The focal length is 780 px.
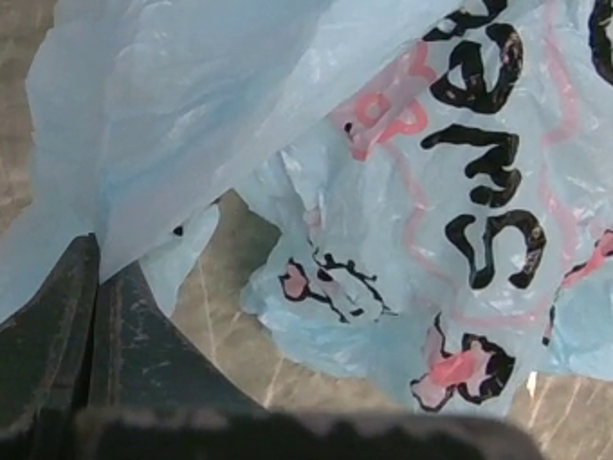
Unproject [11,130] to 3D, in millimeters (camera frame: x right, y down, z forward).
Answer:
(-114, -38, 287)

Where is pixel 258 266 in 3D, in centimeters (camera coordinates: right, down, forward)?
(-2.4, 1.7, 37.3)

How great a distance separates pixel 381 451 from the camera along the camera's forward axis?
35 mm

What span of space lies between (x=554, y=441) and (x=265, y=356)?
0.782ft

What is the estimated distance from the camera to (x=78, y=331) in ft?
0.314

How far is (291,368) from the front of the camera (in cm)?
40.4

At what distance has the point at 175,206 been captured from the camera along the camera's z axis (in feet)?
0.433

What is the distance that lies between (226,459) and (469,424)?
0.43 inches

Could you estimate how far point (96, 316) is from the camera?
4.01 inches

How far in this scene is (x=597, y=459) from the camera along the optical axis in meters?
0.575

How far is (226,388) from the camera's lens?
8.0 cm

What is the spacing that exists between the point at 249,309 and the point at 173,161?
0.763 feet

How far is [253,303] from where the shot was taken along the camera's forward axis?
0.358 m

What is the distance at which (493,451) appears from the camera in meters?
0.036

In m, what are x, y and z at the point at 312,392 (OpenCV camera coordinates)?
(0.001, 0.083, 0.418)
